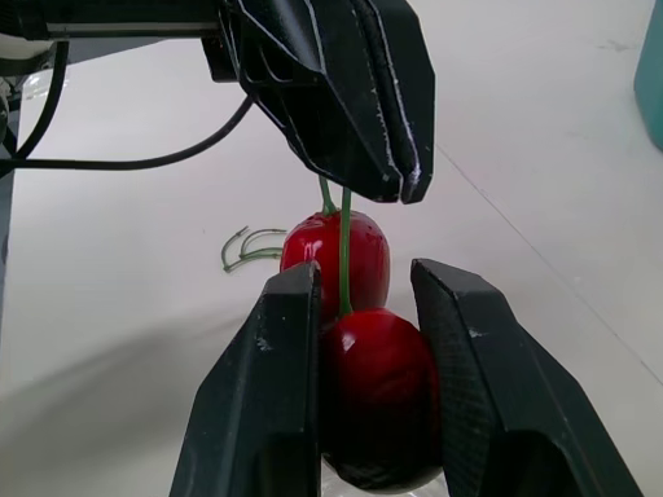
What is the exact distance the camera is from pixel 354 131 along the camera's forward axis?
72mm

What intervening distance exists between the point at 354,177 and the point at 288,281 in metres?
0.020

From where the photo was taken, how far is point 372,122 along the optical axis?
0.234ft

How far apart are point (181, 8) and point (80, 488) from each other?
284 mm

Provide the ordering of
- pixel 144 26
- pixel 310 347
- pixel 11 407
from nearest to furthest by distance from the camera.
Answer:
1. pixel 310 347
2. pixel 144 26
3. pixel 11 407

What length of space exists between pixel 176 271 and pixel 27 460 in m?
0.156

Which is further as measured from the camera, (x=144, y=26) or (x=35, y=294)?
(x=35, y=294)

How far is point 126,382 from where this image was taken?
33.3cm

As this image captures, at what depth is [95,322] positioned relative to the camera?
0.369 m

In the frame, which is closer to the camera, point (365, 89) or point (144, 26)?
point (365, 89)

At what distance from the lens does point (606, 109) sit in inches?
18.87

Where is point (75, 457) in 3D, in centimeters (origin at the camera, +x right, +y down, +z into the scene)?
(-15.4, 12.5, 30.1)

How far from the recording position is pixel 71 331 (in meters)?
0.366

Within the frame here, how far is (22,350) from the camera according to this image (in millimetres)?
359

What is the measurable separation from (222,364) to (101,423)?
0.957ft

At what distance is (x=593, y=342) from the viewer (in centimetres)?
31.8

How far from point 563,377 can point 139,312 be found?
13.91 inches

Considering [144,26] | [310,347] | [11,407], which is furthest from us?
[11,407]

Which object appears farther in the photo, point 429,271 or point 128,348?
point 128,348

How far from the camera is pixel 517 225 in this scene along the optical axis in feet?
1.286

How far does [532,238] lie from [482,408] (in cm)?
34.8

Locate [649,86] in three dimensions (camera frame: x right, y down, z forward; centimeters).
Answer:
(28.2, -14.4, 44.6)

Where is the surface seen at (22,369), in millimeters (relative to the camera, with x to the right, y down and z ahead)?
(-215, 84, 348)
